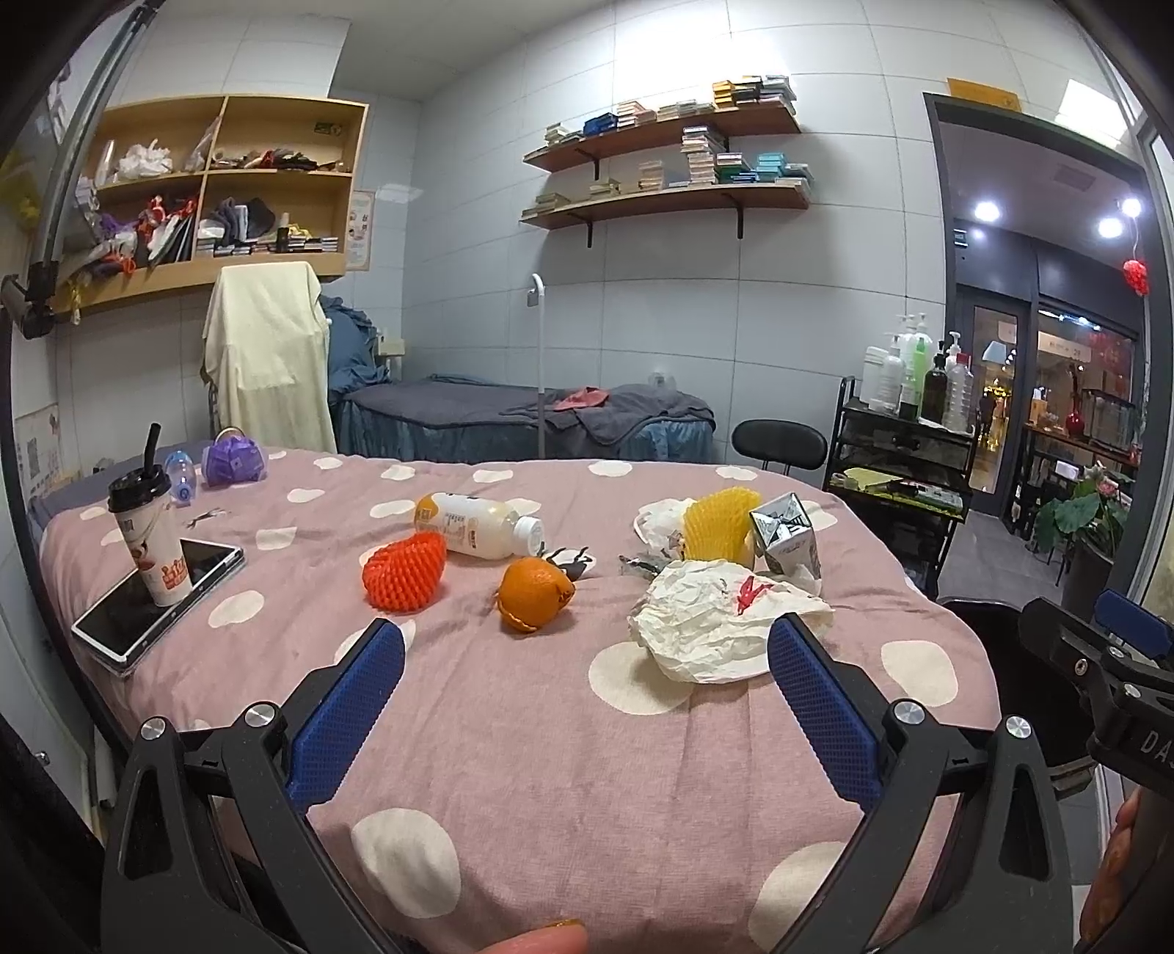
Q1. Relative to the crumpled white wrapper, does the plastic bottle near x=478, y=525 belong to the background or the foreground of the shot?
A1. the background

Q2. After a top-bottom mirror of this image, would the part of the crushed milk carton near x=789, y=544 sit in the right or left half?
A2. right

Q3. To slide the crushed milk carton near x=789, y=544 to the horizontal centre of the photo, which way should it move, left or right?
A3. left

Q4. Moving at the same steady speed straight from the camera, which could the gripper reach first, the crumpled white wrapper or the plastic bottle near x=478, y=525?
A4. the crumpled white wrapper

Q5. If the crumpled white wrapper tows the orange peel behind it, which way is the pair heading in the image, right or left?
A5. right

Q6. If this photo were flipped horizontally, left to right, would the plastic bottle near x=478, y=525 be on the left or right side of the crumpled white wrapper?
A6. right

